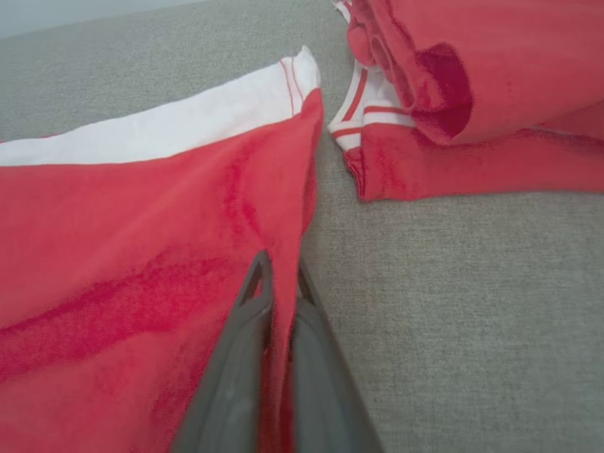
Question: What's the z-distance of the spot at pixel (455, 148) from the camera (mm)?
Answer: 133 mm

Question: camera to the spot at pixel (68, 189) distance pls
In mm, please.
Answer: 152 mm

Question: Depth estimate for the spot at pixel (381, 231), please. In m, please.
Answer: 0.14 m

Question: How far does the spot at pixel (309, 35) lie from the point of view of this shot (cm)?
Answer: 22 cm

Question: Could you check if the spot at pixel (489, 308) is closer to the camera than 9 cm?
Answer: no

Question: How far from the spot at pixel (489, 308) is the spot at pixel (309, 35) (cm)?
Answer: 20 cm

